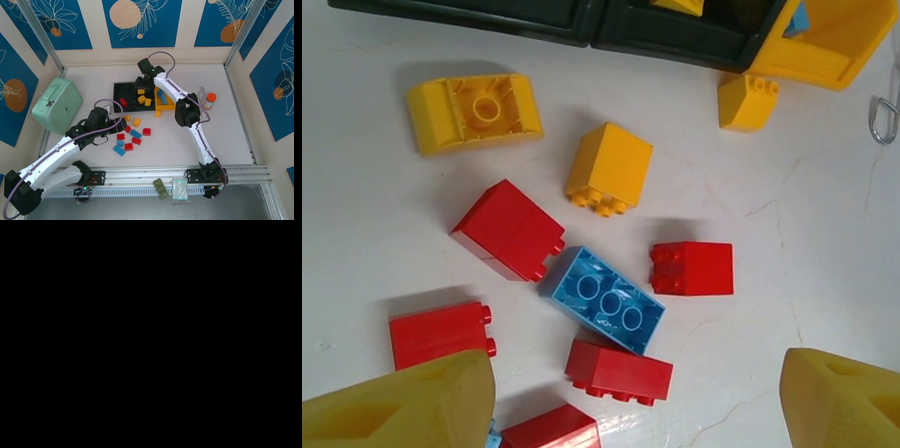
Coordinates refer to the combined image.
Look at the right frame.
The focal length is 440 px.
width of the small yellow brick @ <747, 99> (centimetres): 4.1
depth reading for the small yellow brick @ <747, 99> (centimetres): 30.4
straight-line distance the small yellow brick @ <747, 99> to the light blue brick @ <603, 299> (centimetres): 17.1
